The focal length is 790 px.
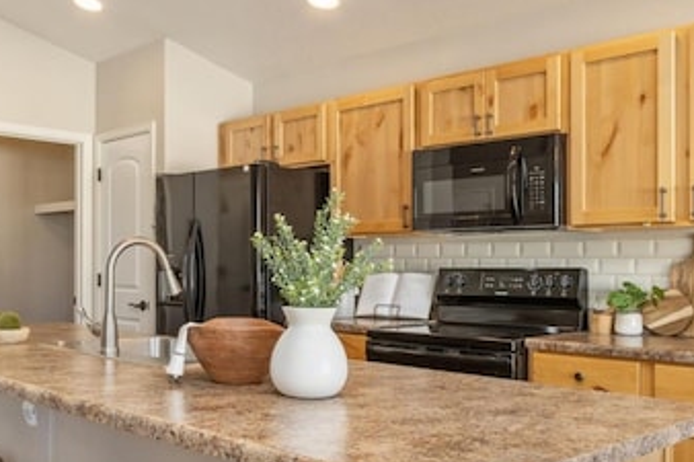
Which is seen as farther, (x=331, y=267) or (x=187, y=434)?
(x=331, y=267)

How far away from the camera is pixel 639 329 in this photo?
133 inches

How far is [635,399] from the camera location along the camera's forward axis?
1.62 metres

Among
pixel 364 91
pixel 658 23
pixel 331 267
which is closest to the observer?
pixel 331 267

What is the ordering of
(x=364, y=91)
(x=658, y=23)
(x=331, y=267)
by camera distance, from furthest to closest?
(x=364, y=91), (x=658, y=23), (x=331, y=267)

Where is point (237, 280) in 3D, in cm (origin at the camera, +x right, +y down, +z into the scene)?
(-58, 26, 411)

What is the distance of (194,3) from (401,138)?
1331 mm

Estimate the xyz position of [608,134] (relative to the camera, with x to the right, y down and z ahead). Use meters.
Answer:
(1.02, -0.38, 3.31)

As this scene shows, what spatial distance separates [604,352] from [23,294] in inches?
204

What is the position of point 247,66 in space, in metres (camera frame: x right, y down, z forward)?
(-0.62, -1.01, 4.87)

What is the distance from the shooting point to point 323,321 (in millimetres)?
1525

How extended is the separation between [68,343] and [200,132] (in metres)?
2.46

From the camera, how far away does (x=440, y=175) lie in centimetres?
377

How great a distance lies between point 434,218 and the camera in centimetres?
378

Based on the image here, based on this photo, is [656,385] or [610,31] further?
[610,31]

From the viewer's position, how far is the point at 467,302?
3.97 metres

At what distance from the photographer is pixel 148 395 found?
1560 millimetres

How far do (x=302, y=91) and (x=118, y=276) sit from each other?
1.68 m

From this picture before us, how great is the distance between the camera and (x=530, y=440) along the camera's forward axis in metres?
1.21

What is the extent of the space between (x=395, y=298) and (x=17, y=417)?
2.31 metres

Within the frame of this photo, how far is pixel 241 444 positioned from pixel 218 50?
3.85 meters

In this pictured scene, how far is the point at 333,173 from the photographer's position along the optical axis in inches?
168

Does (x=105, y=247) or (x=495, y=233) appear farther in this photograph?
(x=105, y=247)
